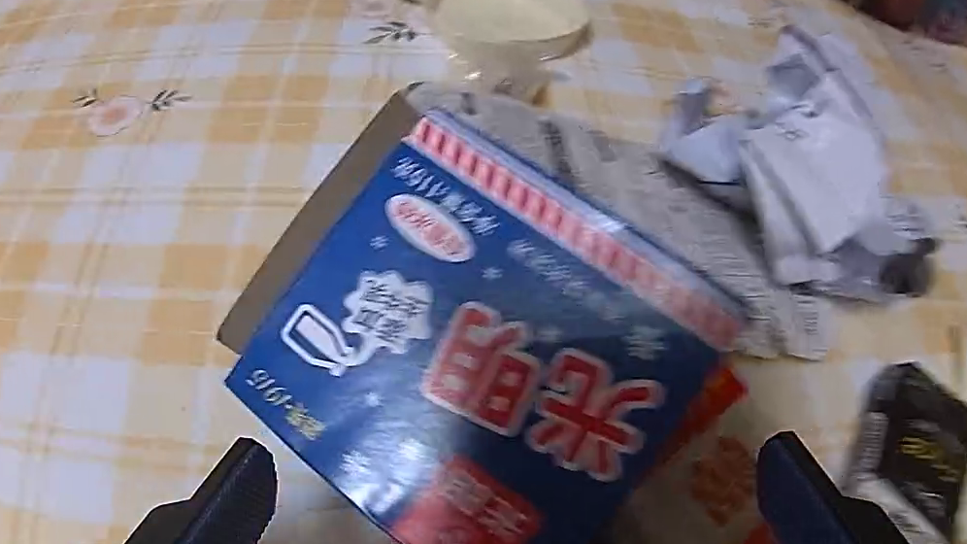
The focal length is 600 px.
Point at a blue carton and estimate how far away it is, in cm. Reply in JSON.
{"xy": [464, 343], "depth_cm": 11.7}
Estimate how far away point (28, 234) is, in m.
0.183
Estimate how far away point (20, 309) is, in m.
0.164
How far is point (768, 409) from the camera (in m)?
0.192
